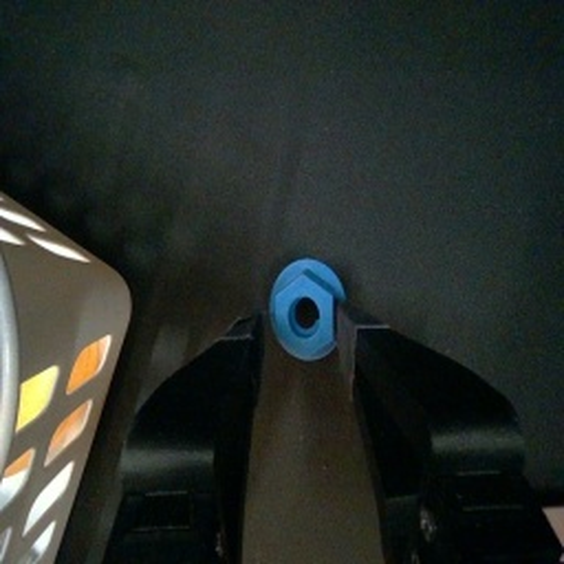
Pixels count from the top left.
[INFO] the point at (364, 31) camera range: 18 centimeters
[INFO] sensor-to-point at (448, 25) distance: 17 centimeters
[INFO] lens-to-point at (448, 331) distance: 18 centimeters
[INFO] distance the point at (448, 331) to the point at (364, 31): 12 centimeters
